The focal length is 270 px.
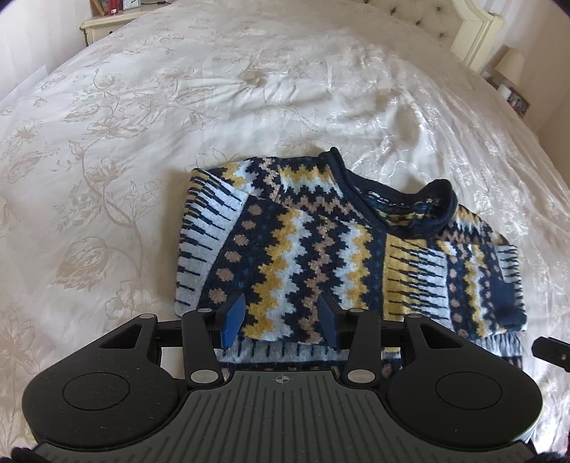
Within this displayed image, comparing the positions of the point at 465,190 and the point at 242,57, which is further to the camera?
the point at 242,57

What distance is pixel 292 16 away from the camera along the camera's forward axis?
0.673 m

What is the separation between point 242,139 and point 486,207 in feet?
1.283

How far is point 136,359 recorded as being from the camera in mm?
62

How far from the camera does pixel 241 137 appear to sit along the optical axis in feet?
0.963

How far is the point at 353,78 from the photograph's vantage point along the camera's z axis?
47.5 centimetres

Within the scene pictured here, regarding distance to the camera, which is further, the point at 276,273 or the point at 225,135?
the point at 225,135

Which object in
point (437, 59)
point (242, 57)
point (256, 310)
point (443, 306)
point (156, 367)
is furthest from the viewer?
point (437, 59)

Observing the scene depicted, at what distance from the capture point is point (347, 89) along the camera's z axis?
436 mm

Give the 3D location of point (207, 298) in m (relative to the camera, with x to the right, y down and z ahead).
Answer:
(-0.056, 0.047, 0.192)

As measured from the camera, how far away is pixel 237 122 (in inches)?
12.07

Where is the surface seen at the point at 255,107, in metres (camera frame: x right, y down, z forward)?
(-0.035, -0.181, 0.334)

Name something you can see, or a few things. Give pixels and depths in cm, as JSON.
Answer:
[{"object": "bed", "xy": [160, 124], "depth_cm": 28.2}, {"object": "sweater", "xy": [341, 249], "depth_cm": 23.8}]

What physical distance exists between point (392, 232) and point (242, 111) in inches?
9.55

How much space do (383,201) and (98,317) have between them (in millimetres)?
312

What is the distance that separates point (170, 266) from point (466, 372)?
0.210 meters

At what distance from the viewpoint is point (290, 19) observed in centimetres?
65.3

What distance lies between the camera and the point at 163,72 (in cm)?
34.7
